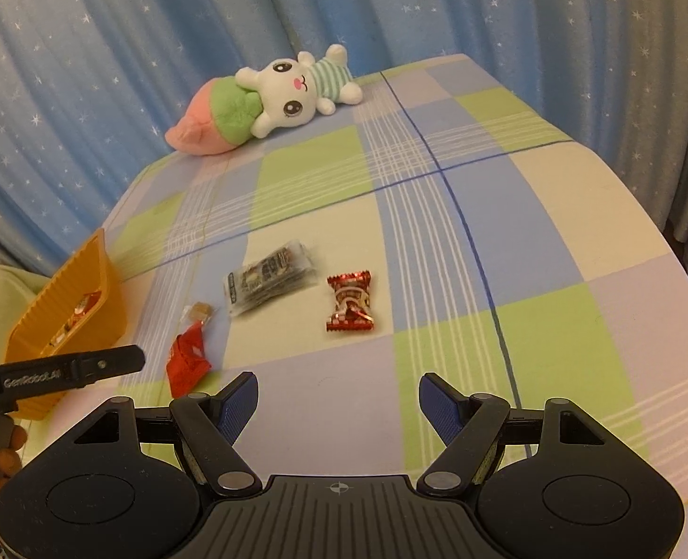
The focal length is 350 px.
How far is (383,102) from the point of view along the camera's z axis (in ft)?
1.645

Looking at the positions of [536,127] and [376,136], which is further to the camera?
[376,136]

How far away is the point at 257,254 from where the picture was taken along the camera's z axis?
14.19 inches

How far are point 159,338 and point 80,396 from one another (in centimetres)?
14.7

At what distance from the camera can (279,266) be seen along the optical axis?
0.304 meters

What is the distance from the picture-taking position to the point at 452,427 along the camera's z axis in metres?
0.098

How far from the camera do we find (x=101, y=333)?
13.16 inches

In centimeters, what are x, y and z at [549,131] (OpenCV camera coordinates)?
(23.6, -17.2, 33.1)

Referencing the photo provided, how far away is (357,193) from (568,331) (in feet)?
0.815

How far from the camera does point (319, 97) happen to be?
1.695ft

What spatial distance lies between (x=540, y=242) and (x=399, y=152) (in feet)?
0.675

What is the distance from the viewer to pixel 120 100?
661 millimetres

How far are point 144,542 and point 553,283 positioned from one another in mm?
265

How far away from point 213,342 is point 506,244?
0.872 feet

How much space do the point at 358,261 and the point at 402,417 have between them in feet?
0.469

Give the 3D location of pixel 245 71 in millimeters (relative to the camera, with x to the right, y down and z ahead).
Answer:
(-158, -342, 490)

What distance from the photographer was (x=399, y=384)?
0.727 ft

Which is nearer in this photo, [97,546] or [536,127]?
[97,546]

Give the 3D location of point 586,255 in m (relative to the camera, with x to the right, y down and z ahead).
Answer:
(0.187, -0.020, 0.227)

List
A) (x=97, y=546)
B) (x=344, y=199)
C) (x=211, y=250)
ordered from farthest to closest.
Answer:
(x=211, y=250), (x=344, y=199), (x=97, y=546)

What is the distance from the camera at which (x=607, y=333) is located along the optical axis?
0.185m

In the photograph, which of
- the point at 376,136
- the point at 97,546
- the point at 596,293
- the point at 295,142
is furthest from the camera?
the point at 295,142
